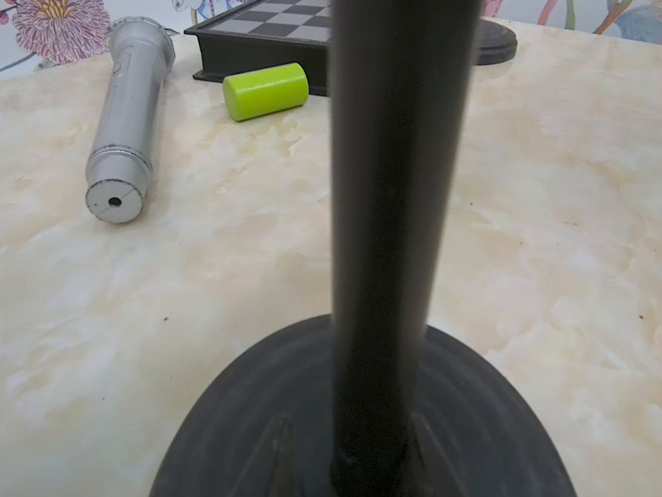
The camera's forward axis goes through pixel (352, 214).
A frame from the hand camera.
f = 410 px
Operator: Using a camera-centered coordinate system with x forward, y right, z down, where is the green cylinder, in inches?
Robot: [11.9, -2.4, -3.2]
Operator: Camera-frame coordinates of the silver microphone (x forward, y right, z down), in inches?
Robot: [9.9, -5.4, -2.3]
